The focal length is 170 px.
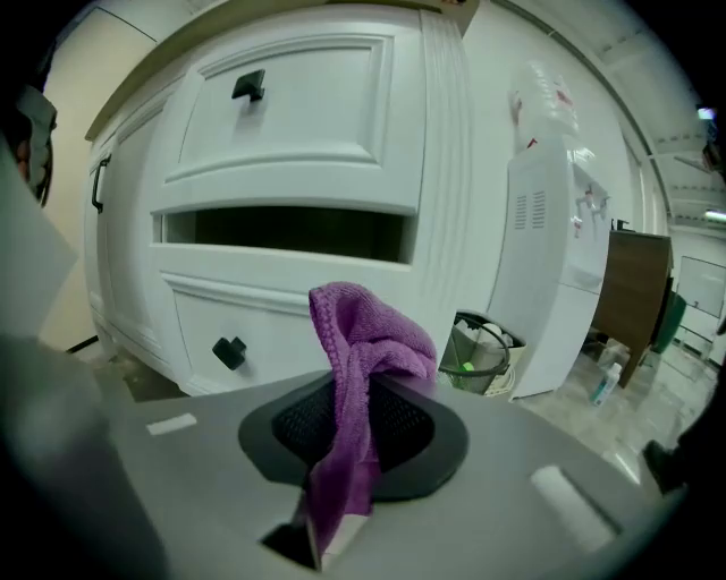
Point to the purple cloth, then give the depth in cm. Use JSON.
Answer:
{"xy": [366, 340], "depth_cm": 9.9}

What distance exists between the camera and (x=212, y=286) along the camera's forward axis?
0.125 meters

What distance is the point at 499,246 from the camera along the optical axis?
0.528 meters

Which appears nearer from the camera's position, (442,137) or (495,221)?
(442,137)

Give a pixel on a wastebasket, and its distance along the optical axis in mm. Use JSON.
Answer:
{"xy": [481, 354], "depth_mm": 282}

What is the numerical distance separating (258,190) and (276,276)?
69 mm

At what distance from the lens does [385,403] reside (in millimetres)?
80

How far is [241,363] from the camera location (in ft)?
0.439

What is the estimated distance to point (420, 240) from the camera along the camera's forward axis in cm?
12.2

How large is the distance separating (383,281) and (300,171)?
104 mm

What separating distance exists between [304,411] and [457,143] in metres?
0.203

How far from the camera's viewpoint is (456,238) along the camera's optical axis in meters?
0.122

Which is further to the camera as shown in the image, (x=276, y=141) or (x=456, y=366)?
(x=456, y=366)

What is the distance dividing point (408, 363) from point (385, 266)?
7.3 cm

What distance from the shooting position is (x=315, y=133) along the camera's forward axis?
0.104 meters

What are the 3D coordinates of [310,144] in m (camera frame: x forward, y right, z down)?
(0.105, -0.039, -0.108)

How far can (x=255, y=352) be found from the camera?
5.60 inches

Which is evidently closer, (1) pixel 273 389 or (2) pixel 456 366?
(1) pixel 273 389

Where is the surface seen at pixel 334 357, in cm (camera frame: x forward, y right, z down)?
(9.1, -1.5, 3.9)
